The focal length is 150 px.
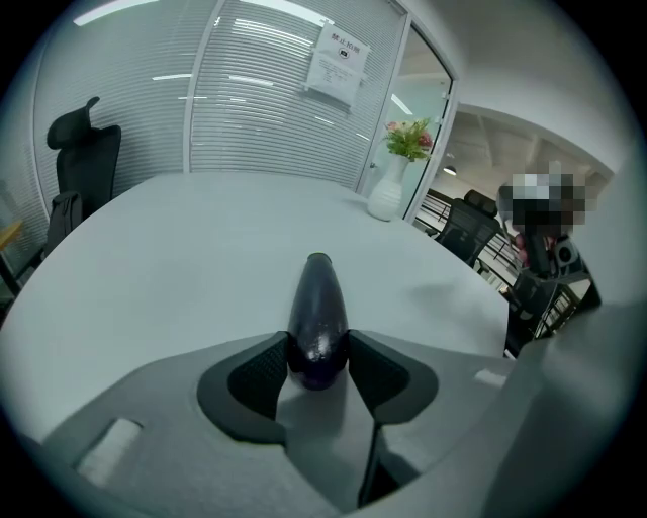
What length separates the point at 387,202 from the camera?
437mm

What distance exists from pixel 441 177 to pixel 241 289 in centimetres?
588.3

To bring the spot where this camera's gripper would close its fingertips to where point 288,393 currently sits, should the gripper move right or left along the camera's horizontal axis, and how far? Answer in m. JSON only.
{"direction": "left", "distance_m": 0.033}

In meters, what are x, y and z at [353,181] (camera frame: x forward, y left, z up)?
(1.076, -0.230, 0.577)

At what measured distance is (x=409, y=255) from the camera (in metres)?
0.31

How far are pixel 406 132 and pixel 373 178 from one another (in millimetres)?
1048

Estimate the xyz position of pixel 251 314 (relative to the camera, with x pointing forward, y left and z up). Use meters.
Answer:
(0.134, 0.069, -0.054)

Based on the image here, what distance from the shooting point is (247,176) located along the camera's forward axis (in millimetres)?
633

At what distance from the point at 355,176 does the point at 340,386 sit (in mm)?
1216

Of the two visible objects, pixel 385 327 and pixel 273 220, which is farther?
pixel 273 220

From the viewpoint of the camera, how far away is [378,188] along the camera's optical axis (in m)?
0.44

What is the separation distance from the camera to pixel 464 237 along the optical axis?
116.2cm

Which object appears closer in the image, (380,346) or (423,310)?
(380,346)

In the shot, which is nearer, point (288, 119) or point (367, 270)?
point (367, 270)

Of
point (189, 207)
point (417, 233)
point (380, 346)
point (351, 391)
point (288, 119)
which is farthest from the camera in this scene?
point (288, 119)

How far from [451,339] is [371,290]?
0.410 feet

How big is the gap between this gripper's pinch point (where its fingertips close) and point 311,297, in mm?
28

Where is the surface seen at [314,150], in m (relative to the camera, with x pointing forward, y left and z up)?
(0.813, 0.049, 0.651)

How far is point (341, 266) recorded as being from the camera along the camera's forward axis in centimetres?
22.4

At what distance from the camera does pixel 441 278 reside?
262 mm

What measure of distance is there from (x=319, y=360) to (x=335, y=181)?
1105mm

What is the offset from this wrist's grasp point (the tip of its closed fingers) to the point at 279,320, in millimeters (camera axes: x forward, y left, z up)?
(27, 49, -6)

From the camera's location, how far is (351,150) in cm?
91.3

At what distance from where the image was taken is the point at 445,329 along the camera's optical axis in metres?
0.16

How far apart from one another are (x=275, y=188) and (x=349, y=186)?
2.418 ft

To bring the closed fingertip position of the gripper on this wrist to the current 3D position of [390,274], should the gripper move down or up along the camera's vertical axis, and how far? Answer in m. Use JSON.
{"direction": "up", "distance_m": 0.026}

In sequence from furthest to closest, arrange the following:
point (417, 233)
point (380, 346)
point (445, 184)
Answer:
point (445, 184) > point (417, 233) > point (380, 346)
